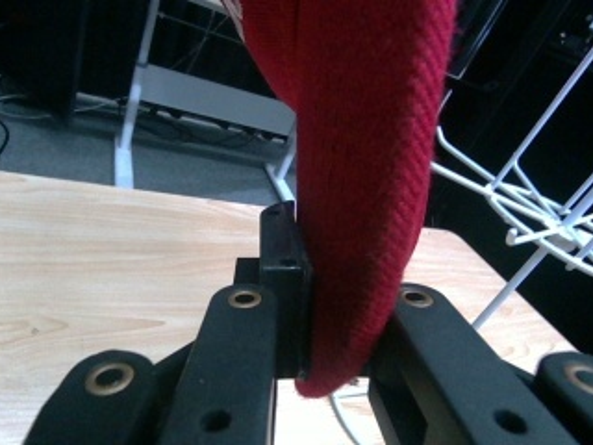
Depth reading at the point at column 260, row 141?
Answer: It's 227cm away.
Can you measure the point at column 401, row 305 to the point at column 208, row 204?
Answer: About 43cm, straight-line.
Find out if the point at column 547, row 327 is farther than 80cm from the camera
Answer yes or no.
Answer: no
